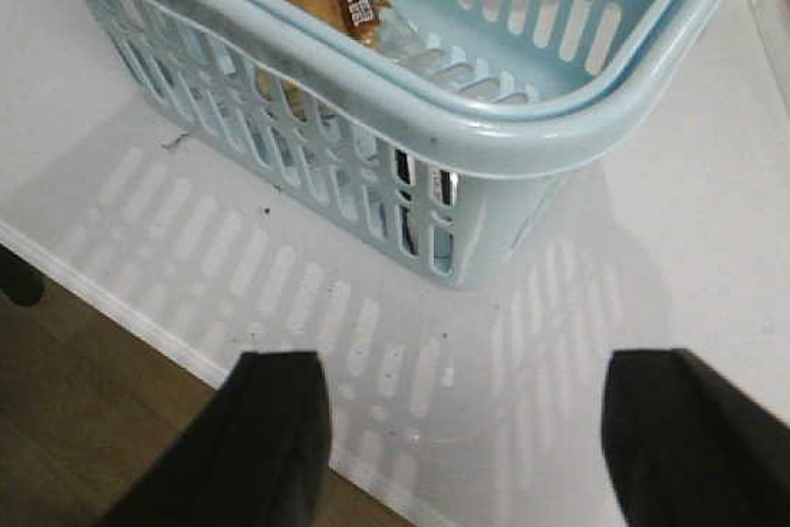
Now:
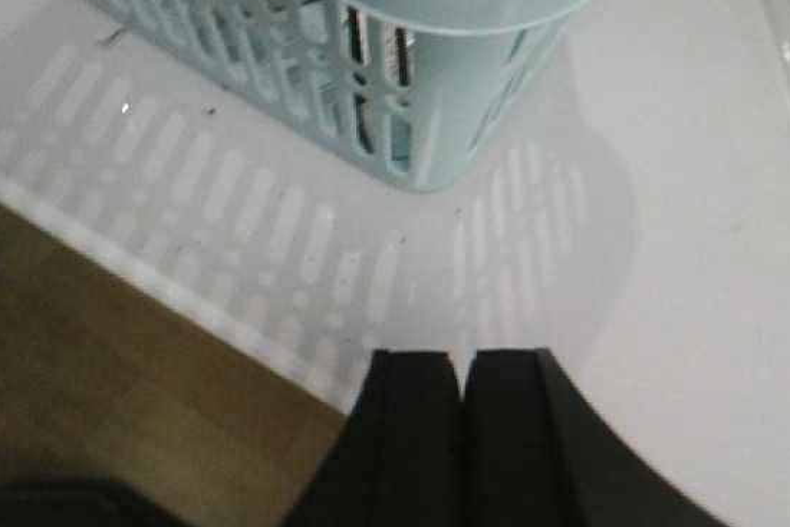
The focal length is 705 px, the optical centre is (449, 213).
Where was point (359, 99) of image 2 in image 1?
[405, 209]
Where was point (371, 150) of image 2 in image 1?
[415, 251]
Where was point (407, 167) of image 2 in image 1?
[448, 268]
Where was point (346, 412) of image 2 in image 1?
[386, 508]
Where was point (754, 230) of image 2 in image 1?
[786, 332]
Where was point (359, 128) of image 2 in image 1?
[404, 231]
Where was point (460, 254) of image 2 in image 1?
[497, 351]
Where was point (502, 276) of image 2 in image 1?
[537, 374]
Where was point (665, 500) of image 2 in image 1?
on the gripper
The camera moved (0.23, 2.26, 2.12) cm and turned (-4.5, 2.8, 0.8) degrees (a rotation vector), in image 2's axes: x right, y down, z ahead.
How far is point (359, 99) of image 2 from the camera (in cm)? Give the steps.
Match in image 1: (405, 209)
Lens distortion: small
Corrected for the turn = (405, 209) rotated by (4.5, -2.8, -0.8) degrees = (370, 154)
Disparity in y = 154 − 99 = 55 px
Pixels from centre = 154 − 213 = -59 px
Depth = (focal length × move down − pixels from centre × move ahead) / disparity = (705 × 2.26 − (-59) × 2.12) / 55 = (1593.3 − (-125.08)) / 55 = 1718.38 / 55 = 31.2 cm
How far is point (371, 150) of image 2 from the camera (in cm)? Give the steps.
Match in image 1: (415, 251)
Lens distortion: small
Corrected for the turn = (415, 251) rotated by (4.5, -2.8, -0.8) degrees = (381, 196)
Disparity in y = 196 − 150 = 46 px
Pixels from centre = 196 − 213 = -17 px
Depth = (focal length × move down − pixels from centre × move ahead) / disparity = (705 × 2.26 − (-17) × 2.12) / 46 = (1593.3 − (-36.04)) / 46 = 1629.34 / 46 = 35.4 cm
